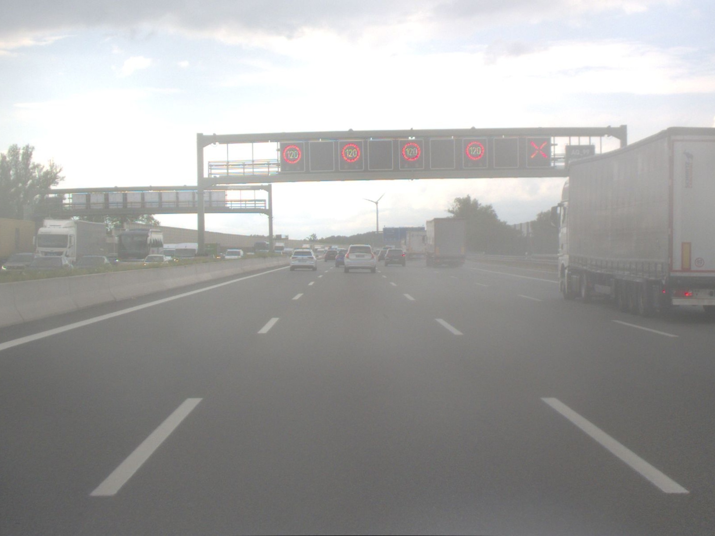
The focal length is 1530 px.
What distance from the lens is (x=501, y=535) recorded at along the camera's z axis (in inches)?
325

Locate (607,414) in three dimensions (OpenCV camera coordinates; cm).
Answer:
(233, 136, 1425)

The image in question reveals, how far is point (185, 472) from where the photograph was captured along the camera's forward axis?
10.3m

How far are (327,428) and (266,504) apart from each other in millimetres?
3854

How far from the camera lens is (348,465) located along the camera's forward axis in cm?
1072

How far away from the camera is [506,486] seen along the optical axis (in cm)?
998

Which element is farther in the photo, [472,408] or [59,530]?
[472,408]

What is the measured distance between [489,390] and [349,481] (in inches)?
258

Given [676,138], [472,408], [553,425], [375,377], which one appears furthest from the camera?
[676,138]

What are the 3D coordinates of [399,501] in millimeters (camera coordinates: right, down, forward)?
(251, 1394, 9197)

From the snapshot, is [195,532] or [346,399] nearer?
[195,532]

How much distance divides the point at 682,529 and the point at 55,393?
9.40 m

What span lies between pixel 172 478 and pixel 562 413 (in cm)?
511

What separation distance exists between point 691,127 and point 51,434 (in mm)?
20404

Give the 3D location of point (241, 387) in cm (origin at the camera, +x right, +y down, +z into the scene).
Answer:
(-126, 129, 1665)

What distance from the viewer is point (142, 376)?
18059 mm

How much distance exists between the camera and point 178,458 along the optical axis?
11.2 metres

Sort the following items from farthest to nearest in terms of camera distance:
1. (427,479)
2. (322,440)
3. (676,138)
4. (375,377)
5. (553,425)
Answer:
1. (676,138)
2. (375,377)
3. (553,425)
4. (322,440)
5. (427,479)

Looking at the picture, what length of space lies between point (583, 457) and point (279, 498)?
288cm

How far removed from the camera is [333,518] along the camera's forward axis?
28.6ft

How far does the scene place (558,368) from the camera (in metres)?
19.6

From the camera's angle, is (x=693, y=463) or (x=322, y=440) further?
(x=322, y=440)

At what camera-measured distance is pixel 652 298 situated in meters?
34.6
